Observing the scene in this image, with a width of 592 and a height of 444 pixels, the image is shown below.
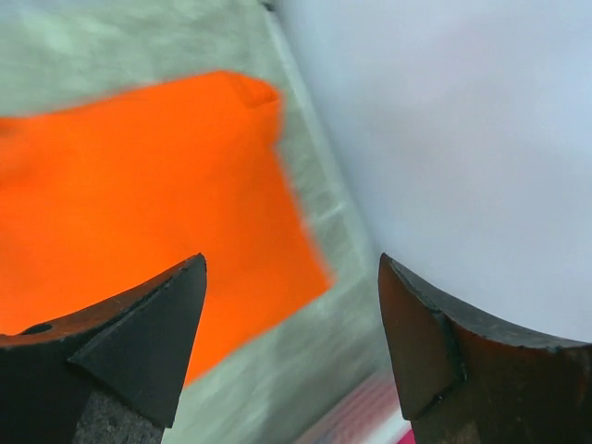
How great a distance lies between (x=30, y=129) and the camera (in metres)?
0.240

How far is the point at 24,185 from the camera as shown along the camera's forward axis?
0.232m

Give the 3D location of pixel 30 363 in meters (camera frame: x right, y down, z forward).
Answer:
(-0.042, 0.022, 0.055)

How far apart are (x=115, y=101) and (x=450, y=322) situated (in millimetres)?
277

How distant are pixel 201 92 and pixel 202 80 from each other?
1.1 cm

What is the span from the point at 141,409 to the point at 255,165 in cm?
24.3

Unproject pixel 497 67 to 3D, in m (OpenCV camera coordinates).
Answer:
(0.116, -0.091, 0.216)

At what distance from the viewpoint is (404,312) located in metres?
0.109

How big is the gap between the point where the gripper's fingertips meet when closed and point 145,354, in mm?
68

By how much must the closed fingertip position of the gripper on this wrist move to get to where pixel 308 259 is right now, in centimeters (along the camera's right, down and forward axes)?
(1.0, 1.8, 18.6)

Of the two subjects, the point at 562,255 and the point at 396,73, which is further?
the point at 396,73

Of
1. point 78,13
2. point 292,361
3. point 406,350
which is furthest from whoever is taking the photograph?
point 292,361

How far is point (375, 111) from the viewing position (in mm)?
319

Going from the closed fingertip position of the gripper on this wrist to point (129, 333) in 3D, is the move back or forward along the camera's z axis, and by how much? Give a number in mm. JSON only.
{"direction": "back", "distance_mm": 64}

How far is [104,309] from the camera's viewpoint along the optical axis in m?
0.090

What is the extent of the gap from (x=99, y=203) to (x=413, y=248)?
27.7 centimetres

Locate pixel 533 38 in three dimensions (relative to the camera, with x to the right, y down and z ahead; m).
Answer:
(0.124, -0.098, 0.193)

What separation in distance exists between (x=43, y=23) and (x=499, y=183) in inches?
13.20

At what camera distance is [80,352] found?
6.7 centimetres

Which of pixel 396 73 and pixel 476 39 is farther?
pixel 396 73

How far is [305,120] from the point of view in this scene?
0.339m

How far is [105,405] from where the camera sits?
76mm

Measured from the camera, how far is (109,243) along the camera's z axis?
25.6cm

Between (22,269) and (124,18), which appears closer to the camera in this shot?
(22,269)

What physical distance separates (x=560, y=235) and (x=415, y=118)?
13.0 cm

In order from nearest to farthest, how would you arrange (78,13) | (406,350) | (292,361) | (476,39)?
(406,350) < (476,39) < (78,13) < (292,361)

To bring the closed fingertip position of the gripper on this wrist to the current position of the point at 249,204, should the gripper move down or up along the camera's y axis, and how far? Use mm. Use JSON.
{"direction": "up", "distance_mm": 31}
